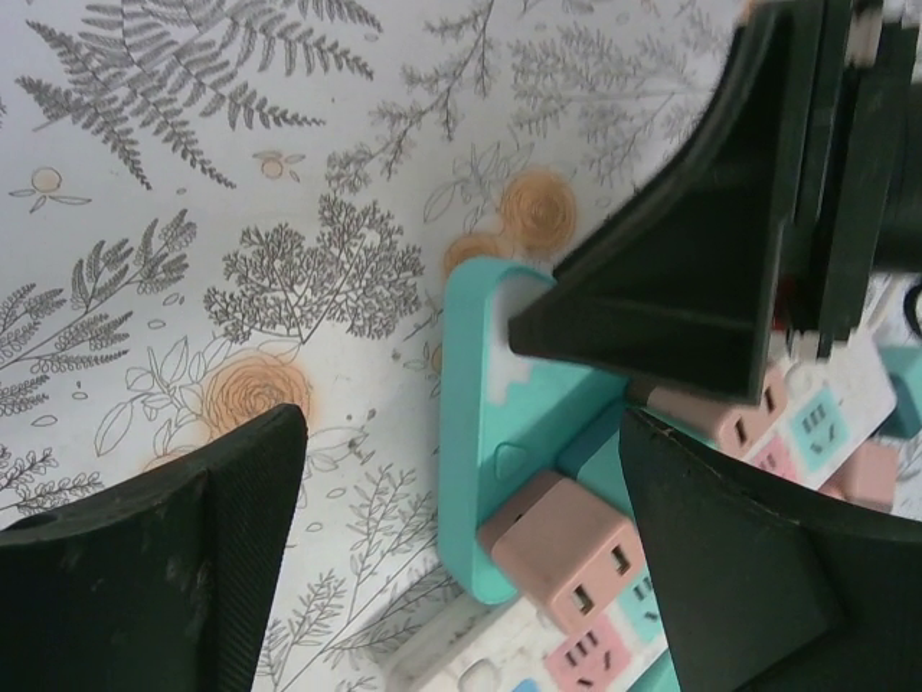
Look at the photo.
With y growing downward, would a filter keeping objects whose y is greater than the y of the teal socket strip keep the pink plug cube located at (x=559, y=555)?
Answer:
yes
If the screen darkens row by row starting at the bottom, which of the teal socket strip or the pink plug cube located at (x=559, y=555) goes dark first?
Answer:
the pink plug cube
